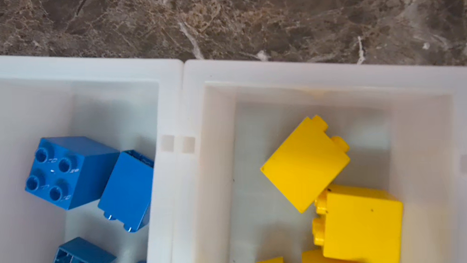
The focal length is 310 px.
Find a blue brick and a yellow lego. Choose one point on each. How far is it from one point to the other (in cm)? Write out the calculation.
Blue brick: pixel (74, 163), depth ≈ 18.2 cm
Yellow lego: pixel (309, 159), depth ≈ 17.0 cm
Difference in the image plane ≈ 13.4 cm
Depth difference = 18.2 − 17.0 = 1.2 cm
Distance = √(difference in the image plane² + depth difference²) = √(13.4² + 1.2²) = 13.5 cm
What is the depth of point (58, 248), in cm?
19.8
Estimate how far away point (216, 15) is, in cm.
22.0
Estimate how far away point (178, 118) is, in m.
0.136
